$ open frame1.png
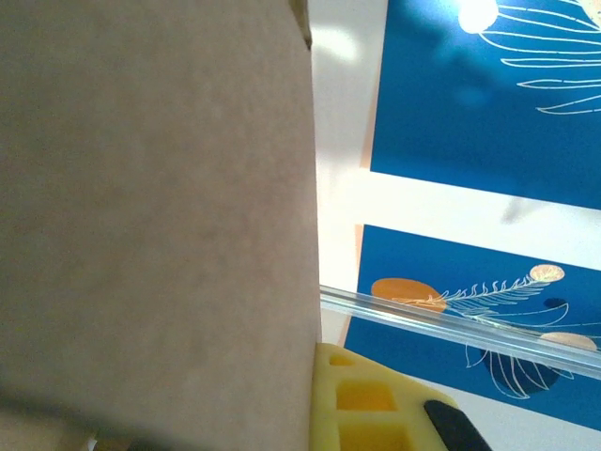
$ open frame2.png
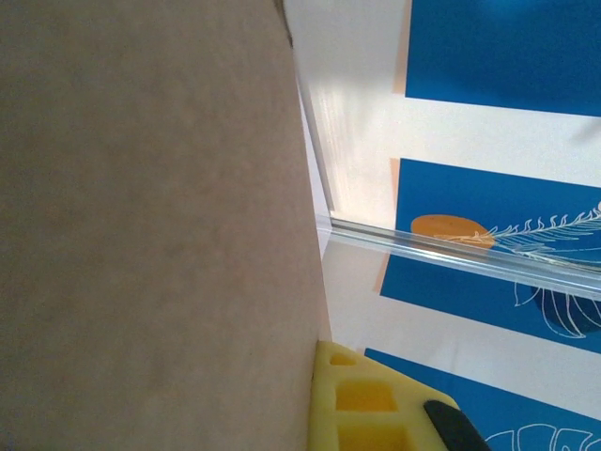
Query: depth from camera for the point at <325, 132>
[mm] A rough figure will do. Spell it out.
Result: Five hundred eighty-one millimetres.
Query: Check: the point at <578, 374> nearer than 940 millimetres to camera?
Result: Yes.
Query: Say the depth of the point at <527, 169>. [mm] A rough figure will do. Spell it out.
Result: Five hundred eleven millimetres.
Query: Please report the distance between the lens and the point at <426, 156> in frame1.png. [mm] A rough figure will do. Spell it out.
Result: Five hundred three millimetres.
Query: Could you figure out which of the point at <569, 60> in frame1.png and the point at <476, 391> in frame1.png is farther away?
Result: The point at <476, 391> in frame1.png.
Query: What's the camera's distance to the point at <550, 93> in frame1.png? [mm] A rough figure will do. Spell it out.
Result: Three hundred ninety-three millimetres.
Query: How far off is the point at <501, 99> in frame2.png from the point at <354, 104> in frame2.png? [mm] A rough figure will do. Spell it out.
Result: One hundred eighty-two millimetres.
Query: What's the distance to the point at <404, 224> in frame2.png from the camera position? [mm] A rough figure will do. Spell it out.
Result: Seven hundred sixty-one millimetres.
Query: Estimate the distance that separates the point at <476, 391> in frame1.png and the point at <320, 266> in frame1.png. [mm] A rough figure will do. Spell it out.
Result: Four hundred one millimetres.
